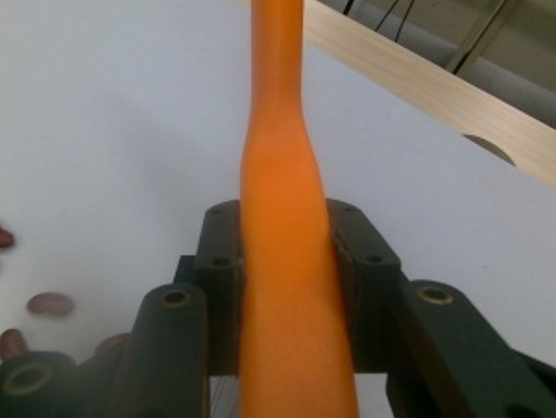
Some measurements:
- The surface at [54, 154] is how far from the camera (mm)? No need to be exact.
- ~174 millimeters.
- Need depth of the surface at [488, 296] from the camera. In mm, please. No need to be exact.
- ~185 millimeters.
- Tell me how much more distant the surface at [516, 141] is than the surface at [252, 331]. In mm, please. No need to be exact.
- ~224 millimeters.
